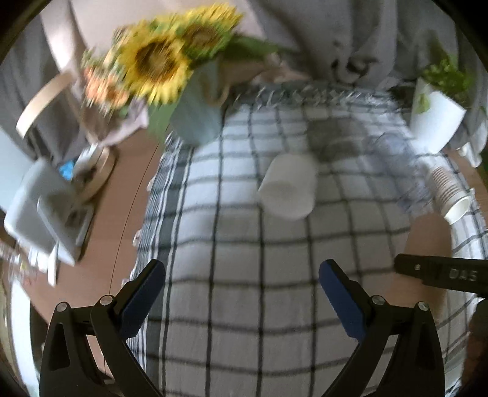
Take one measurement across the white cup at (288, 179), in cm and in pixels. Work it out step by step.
Actual size ≈ 8.6 cm
Endpoints: (283, 219), (292, 152)
Apparent size = √((292 − 283)² + (219 − 152)²) = 68 px
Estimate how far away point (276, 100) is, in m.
0.39
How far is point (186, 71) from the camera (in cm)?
15.9
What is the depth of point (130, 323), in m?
0.06
